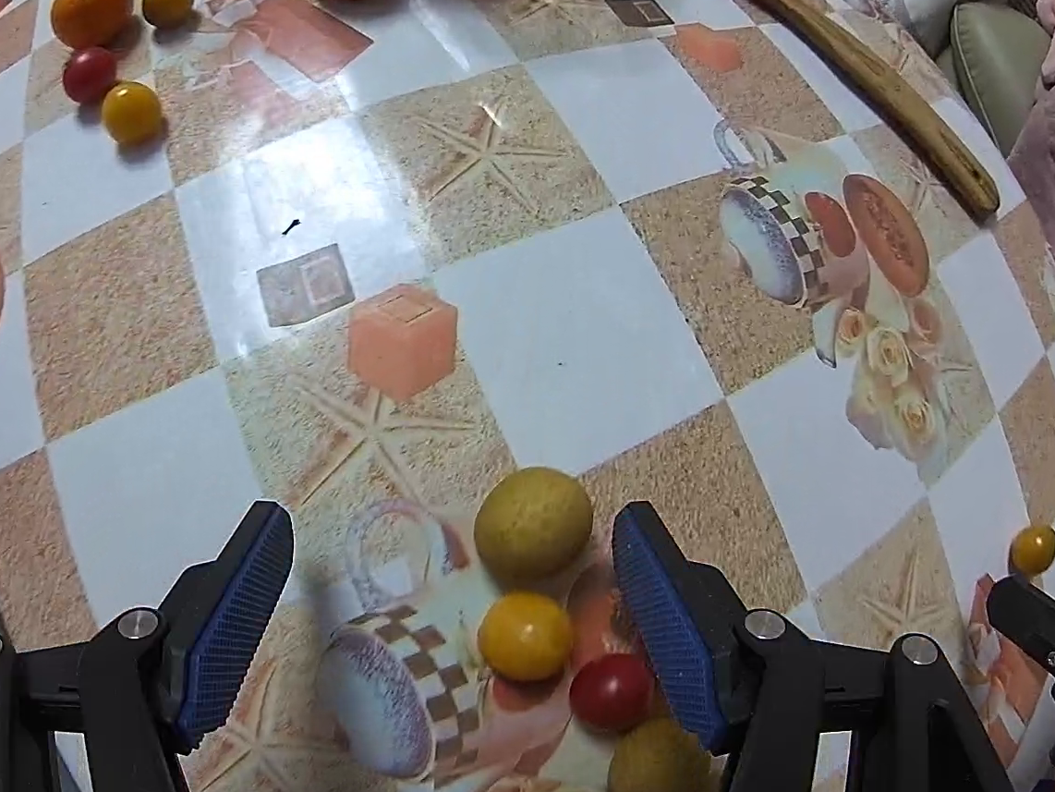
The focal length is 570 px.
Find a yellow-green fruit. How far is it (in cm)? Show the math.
Location: (530, 531)
Edges: (475, 542), (591, 504)
Apparent span = sqrt((591 - 475)**2 + (542 - 504)**2) = 122 px
True span ~ 2.7 cm
Depth = focal length * true span / apparent span = 570 * 2.7 / 122 = 12.6 cm
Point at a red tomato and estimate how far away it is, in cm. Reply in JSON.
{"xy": [612, 686], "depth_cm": 11.3}
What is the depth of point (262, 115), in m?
0.17
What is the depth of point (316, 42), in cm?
18.4
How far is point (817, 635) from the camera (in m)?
0.13
